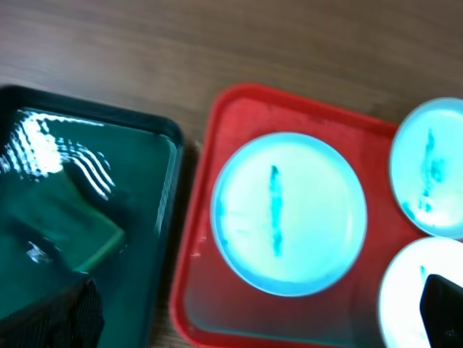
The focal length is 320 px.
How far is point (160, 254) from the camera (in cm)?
33.8
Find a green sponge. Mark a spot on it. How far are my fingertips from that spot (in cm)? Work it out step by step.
Where the fingertips would meet: at (259, 292), depth ≈ 9.5 cm
Green sponge: at (82, 233), depth ≈ 32.5 cm
Ahead = object depth - fingertip depth = 32.5 - 9.5 = 23.0 cm
Right of the fingertips ≈ -18.3 cm
Down from the fingertips ≈ 2.2 cm
Total distance = sqrt(ahead^2 + right^2 + down^2) = sqrt(23.0^2 + (-18.3)^2 + 2.2^2) = 29.5 cm
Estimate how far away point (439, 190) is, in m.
0.43
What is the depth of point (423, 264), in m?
0.41
